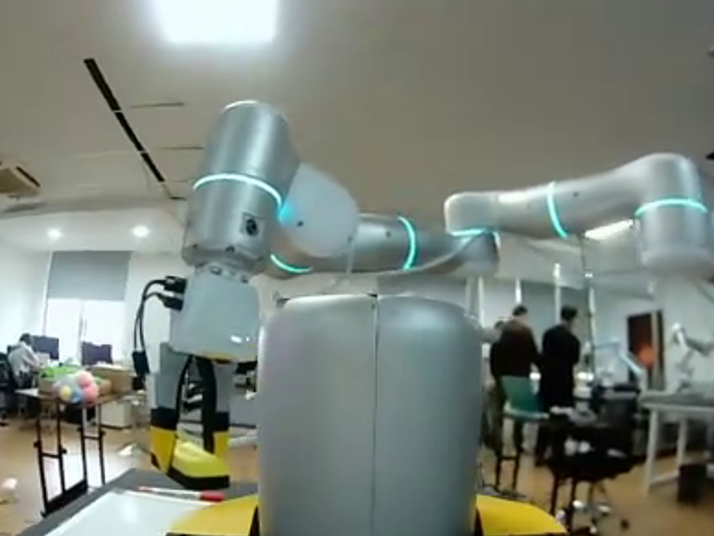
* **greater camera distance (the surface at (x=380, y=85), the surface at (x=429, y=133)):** the surface at (x=429, y=133)
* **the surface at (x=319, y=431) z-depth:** 6.8 cm
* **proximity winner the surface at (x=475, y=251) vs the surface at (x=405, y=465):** the surface at (x=405, y=465)
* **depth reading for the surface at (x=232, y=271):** 36.5 cm
